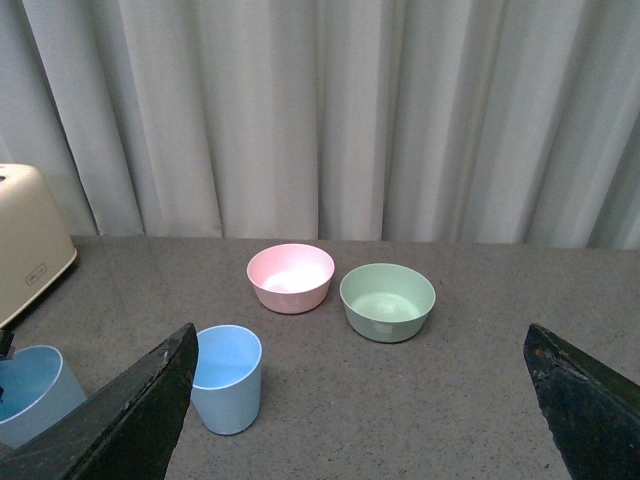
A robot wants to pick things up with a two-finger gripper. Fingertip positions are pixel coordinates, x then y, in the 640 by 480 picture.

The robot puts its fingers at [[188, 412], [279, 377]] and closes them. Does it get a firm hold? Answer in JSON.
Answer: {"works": true}

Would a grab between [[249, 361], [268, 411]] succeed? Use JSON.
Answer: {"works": true}

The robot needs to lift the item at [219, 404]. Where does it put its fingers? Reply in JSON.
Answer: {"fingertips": [[184, 417], [281, 385]]}

